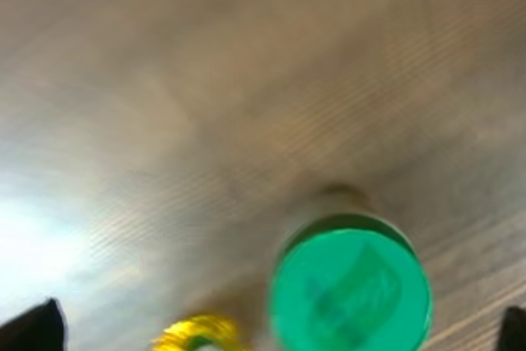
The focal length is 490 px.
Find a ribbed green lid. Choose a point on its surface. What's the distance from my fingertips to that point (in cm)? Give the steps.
Where the fingertips would meet: pixel (277, 330), depth ≈ 9.5 cm
Ribbed green lid: pixel (349, 286), depth ≈ 20.0 cm
Forward = object depth − fingertip depth = 20.0 − 9.5 = 10.5 cm
Right of the fingertips ≈ 2.9 cm
Down from the fingertips ≈ 2.1 cm
Straight-line distance = √(forward² + right² + down²) = √(10.5² + 2.9² + 2.1²) = 11.1 cm
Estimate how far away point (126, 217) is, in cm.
29.6
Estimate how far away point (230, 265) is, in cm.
29.3
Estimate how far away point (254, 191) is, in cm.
28.7
